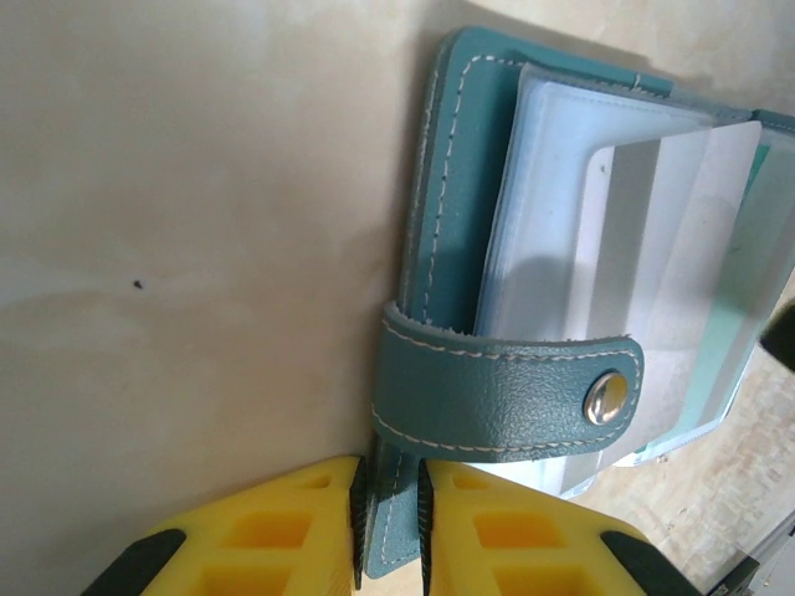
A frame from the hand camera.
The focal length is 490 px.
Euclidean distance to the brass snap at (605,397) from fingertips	1.6in
